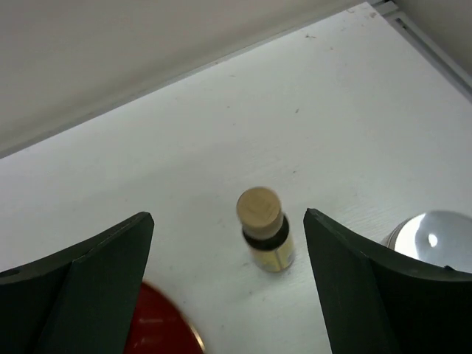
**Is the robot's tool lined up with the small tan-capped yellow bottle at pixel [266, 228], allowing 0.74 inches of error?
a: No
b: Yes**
a

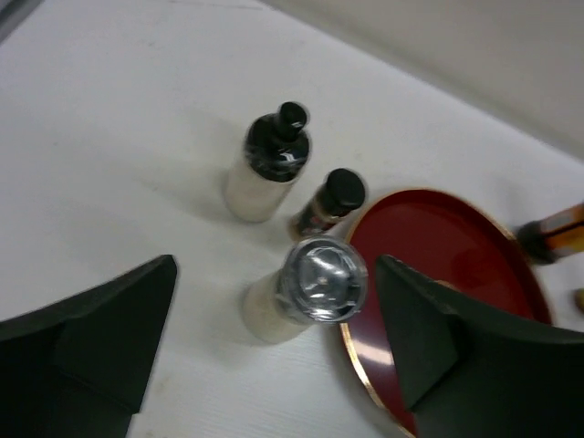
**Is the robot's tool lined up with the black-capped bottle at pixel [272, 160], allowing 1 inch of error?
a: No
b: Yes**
a

